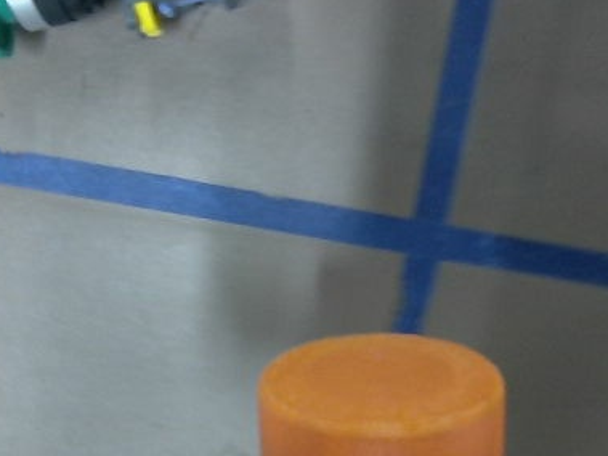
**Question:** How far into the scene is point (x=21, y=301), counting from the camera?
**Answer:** ~21.4 centimetres

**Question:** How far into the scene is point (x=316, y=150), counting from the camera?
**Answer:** ~20.8 centimetres

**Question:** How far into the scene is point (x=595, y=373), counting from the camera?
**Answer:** ~21.7 centimetres

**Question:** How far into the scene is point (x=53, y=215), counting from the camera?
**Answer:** ~21.1 centimetres

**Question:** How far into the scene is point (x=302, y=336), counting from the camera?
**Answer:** ~21.6 centimetres

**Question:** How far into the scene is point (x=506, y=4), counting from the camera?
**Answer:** ~20.2 centimetres

